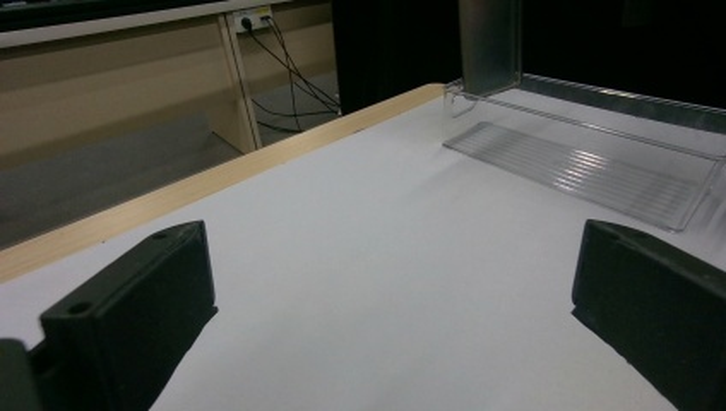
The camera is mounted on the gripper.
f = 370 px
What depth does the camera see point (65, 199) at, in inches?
~65.9 in
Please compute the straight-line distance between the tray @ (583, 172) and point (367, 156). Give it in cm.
~23.8 cm
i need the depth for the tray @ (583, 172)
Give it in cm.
~39.1 cm
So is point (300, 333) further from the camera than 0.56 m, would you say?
nope
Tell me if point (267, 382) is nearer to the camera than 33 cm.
yep
